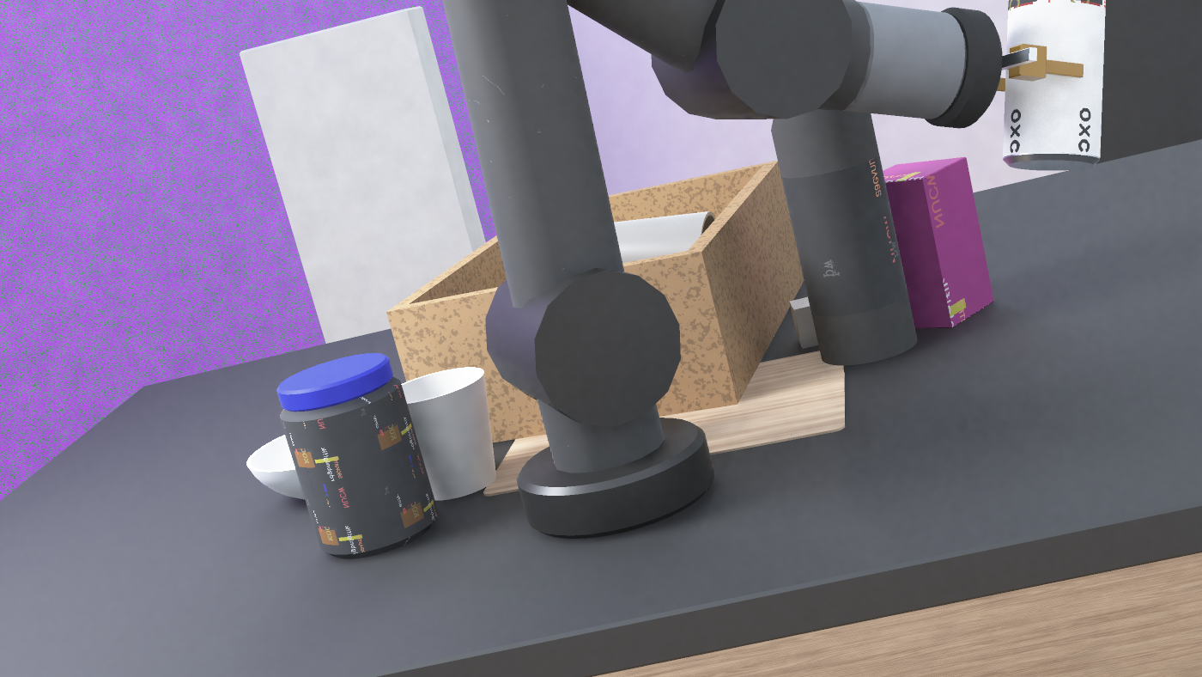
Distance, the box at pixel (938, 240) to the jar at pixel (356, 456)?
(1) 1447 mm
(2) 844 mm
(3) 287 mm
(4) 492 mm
4
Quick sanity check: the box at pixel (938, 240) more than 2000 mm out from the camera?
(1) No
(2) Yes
1
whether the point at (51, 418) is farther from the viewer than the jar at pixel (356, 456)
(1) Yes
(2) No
1
